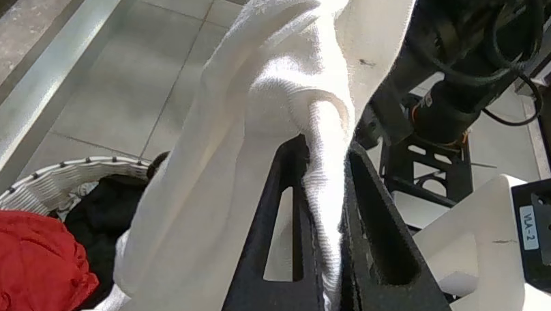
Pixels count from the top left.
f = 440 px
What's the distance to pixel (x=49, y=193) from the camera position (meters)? 0.730 meters
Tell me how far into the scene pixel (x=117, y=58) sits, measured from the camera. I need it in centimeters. 131.9 centimeters
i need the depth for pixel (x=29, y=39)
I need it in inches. 36.2 inches
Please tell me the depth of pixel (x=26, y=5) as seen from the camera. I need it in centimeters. 96.8 centimeters
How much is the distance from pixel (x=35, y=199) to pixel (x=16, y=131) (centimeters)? 35.9 centimeters
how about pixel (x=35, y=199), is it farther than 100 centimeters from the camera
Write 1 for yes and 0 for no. 0
